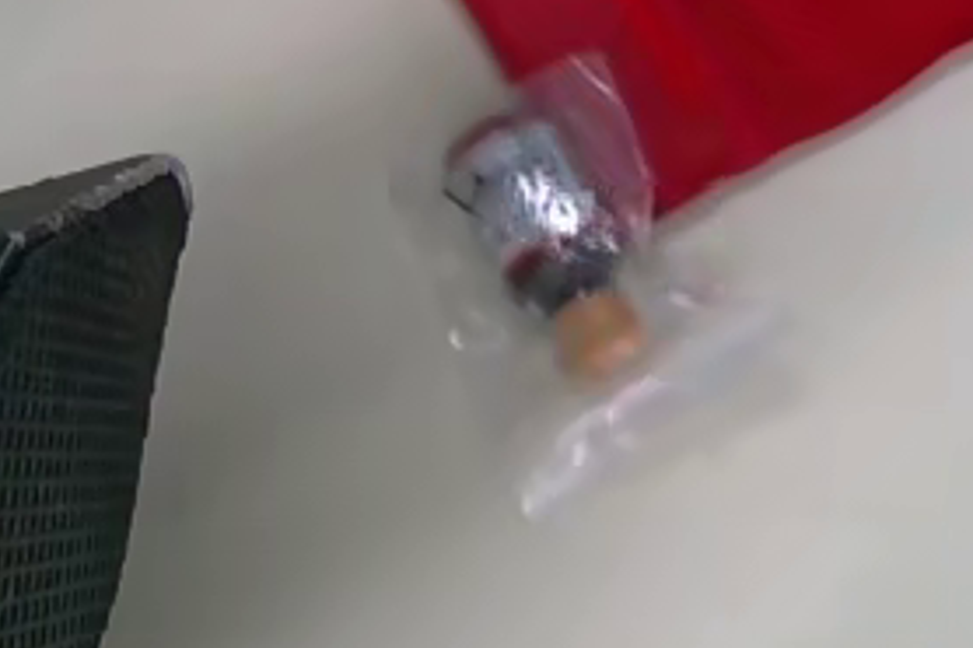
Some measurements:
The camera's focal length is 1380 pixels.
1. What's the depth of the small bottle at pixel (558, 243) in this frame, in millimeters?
313 mm
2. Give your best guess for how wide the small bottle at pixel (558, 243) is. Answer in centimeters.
2.9 cm
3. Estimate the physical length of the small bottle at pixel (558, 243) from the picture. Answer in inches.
2.5 in
